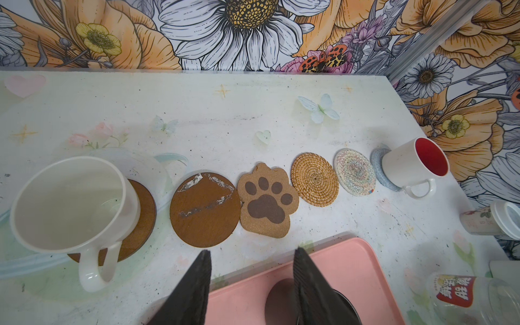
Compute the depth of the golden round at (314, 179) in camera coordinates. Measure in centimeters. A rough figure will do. That's 37 cm.
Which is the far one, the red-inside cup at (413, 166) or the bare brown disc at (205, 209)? The red-inside cup is further away.
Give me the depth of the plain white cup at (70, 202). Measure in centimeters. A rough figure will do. Roughly 21 cm from the viewpoint.
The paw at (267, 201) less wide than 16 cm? Yes
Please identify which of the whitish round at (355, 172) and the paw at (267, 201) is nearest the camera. The paw.
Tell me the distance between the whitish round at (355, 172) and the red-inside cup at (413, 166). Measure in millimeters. About 103 mm.
